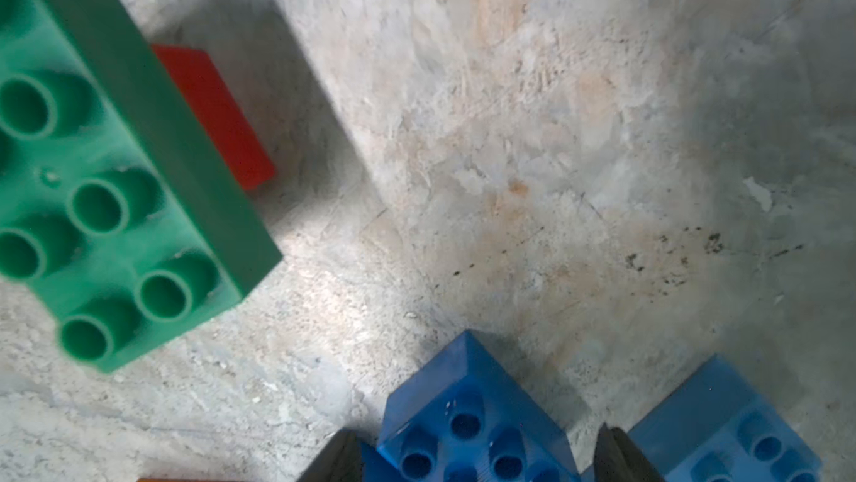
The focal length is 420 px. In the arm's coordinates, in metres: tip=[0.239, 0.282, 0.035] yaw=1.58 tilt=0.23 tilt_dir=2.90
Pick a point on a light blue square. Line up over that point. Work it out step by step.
Light blue square: pixel (722, 453)
Where the gripper would land: (465, 419)
Offset right in the image ≈ 0.071 m
Offset up in the image ≈ -0.015 m
Image right, in the arm's axes = (cos(yaw), sin(yaw)) = (cos(1.58), sin(1.58)) = (-0.009, 1.000)
Image up, in the arm's axes = (-sin(yaw), cos(yaw)) = (-1.000, -0.009)
Move = offset right × image right + offset up × image up = 0.071 × (-0.009, 1.000) + (-0.015) × (-1.000, -0.009) = (0.014, 0.071) m
New position = tip + move = (0.239, 0.282) + (0.014, 0.071) = (0.253, 0.353) m
Length of the move = √(0.014² + 0.071²) = 0.072 m
Already lined up (within 0.02 m)? 0.072 ≥ 0.02, so no
